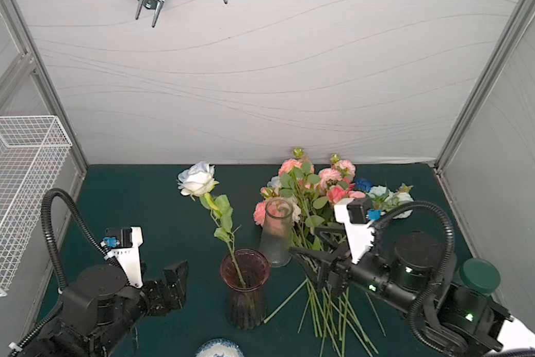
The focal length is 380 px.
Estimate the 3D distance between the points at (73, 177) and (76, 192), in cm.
5.6
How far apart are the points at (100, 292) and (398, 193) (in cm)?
90.1
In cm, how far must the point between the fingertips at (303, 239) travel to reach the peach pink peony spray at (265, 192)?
44.5
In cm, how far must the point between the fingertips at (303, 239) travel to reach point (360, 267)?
11.5
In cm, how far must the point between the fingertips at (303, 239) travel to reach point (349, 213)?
12.1
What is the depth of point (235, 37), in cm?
94.5
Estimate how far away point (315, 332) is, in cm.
88.1
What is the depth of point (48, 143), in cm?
74.3
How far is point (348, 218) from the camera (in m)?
0.55
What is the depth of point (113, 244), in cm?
54.7
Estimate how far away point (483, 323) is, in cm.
47.6
